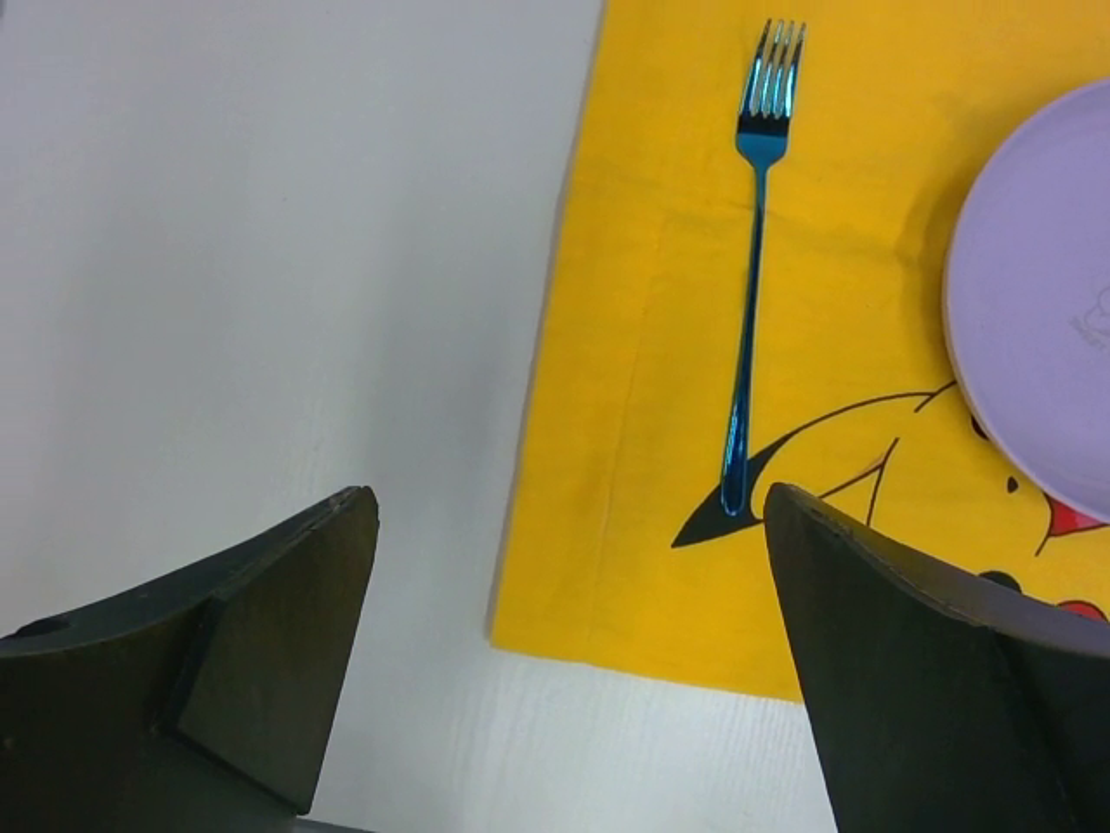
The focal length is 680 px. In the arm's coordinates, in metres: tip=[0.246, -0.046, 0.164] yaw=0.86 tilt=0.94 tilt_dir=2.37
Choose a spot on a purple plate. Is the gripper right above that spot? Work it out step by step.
Purple plate: pixel (1027, 287)
Where the gripper would land: (543, 482)
Gap right in the picture ≈ 0.219 m
Gap up in the picture ≈ 0.088 m
Picture right, in the arm's axes = (cos(yaw), sin(yaw)) = (cos(0.86), sin(0.86)) = (0.652, 0.758)
Picture up, in the arm's axes = (-sin(yaw), cos(yaw)) = (-0.758, 0.652)
Move = gap right × picture right + gap up × picture up = 0.219 × (0.652, 0.758) + 0.088 × (-0.758, 0.652) = (0.076, 0.223) m
New position = tip + move = (0.246, -0.046) + (0.076, 0.223) = (0.322, 0.177) m
Distance to move = √(0.076² + 0.223²) = 0.236 m
Lined up (within 0.02 m)? 0.236 ≥ 0.02, so no
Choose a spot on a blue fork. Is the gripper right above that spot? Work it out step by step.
Blue fork: pixel (772, 78)
Where the gripper would land: (543, 482)
Gap right in the picture ≈ 0.103 m
Gap up in the picture ≈ 0.182 m
Picture right, in the arm's axes = (cos(yaw), sin(yaw)) = (cos(0.86), sin(0.86)) = (0.652, 0.758)
Picture up, in the arm's axes = (-sin(yaw), cos(yaw)) = (-0.758, 0.652)
Move = gap right × picture right + gap up × picture up = 0.103 × (0.652, 0.758) + 0.182 × (-0.758, 0.652) = (-0.071, 0.197) m
New position = tip + move = (0.246, -0.046) + (-0.071, 0.197) = (0.175, 0.151) m
Distance to move = √((-0.071)² + 0.197²) = 0.209 m
Lined up (within 0.02 m)? 0.209 ≥ 0.02, so no
